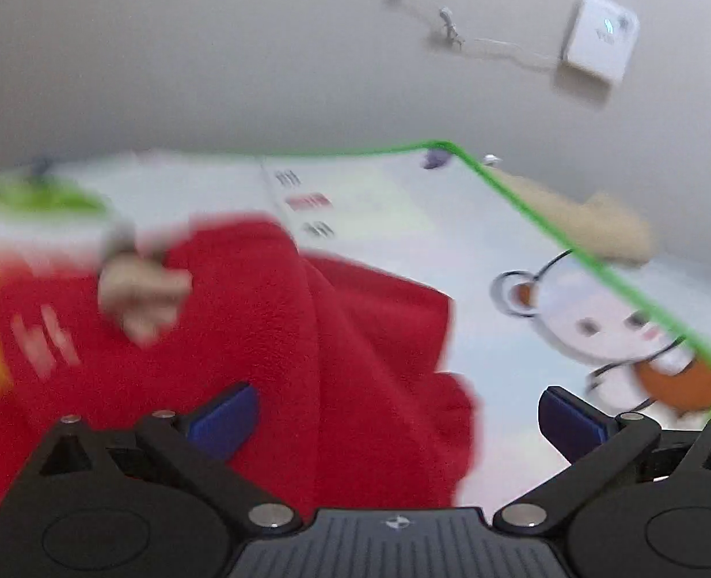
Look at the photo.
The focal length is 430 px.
(1) Estimate, in the real 3D scene, the distance from pixel (485, 251) to pixel (460, 351).
Solution: 17.0 cm
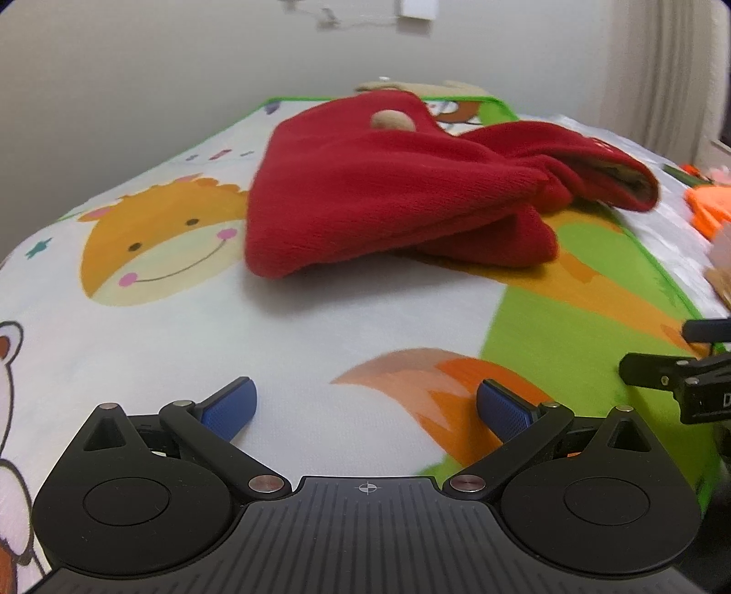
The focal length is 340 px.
(2) Estimate, in the real 3D scene, the distance from pixel (152, 515) to pixel (138, 94).
Solution: 104.8 cm
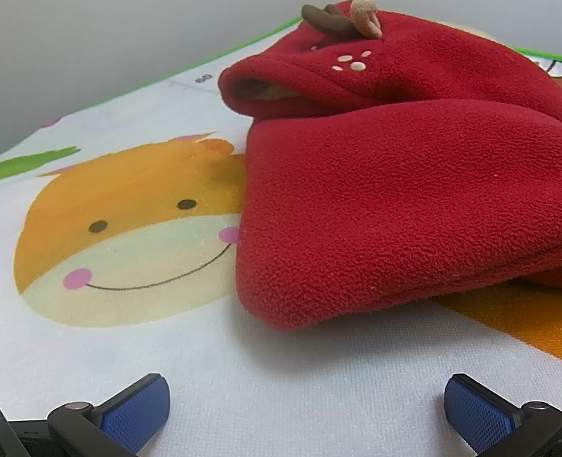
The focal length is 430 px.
(3) Estimate, in the real 3D scene, the distance from pixel (305, 155) to pixel (413, 453).
Solution: 13.6 cm
